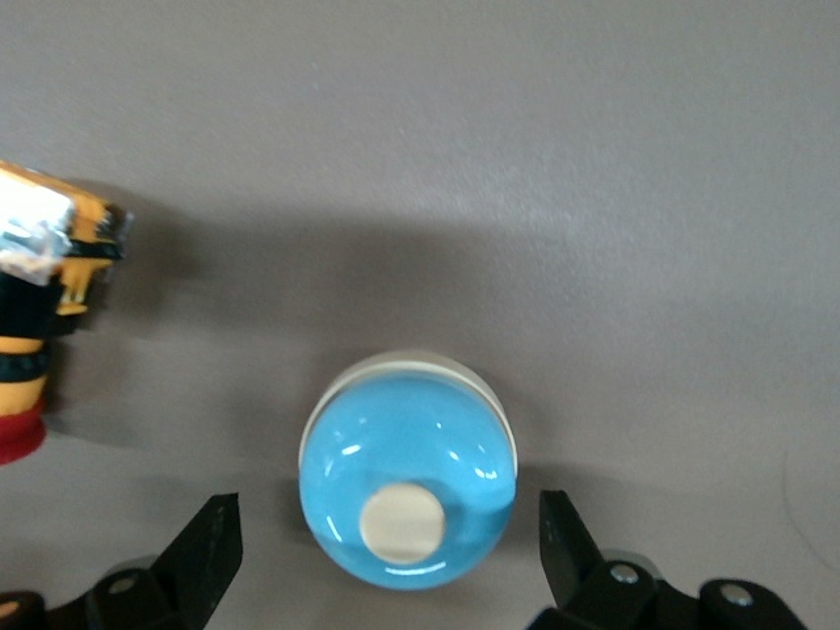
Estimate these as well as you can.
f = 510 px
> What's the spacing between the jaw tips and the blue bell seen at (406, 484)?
About 0.051 m
